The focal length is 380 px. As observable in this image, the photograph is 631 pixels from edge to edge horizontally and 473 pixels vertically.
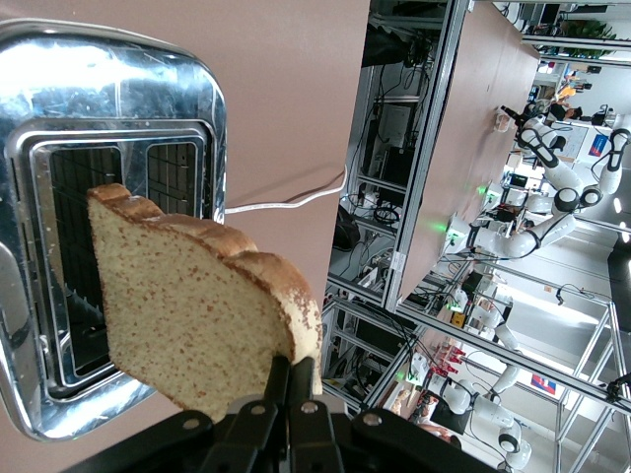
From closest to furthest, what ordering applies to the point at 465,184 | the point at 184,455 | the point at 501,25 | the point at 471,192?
the point at 184,455, the point at 501,25, the point at 465,184, the point at 471,192

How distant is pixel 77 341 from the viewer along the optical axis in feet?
0.82

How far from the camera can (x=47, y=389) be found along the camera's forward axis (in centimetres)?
21.4

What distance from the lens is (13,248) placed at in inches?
6.97

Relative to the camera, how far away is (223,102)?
25.4 centimetres

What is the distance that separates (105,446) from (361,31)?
777 mm

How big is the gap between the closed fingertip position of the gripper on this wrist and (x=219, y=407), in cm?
4.6

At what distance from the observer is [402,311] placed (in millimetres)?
1688

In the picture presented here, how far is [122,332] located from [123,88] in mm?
133

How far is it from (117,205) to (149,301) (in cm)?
5.0

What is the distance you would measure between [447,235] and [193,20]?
1.81m

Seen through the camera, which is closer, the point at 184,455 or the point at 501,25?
the point at 184,455

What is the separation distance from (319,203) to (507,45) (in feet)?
5.18

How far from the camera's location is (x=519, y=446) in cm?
206.2

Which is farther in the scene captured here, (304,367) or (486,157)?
(486,157)

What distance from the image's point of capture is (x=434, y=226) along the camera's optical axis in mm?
1714

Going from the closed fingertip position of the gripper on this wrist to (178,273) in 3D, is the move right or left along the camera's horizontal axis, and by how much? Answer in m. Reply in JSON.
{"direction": "left", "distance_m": 0.053}

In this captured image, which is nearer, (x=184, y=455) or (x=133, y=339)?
(x=184, y=455)

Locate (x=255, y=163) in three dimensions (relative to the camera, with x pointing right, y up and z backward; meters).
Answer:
(-0.093, 0.112, -0.571)

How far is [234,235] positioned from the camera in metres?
0.17

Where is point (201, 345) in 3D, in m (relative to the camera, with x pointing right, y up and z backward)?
(-0.055, -0.051, -0.179)

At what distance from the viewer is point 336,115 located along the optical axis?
71.9 cm

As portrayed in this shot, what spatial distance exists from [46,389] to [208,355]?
0.368 ft

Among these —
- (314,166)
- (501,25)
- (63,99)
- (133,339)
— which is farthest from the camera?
(501,25)

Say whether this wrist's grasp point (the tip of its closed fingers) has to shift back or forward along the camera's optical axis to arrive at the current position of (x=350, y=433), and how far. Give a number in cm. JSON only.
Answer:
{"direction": "back", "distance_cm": 5.4}

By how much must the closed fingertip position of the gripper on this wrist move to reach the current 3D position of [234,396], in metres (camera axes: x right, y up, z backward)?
(-0.028, -0.013, -0.010)

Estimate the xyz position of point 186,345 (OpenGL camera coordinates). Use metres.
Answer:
(-0.064, -0.053, -0.186)
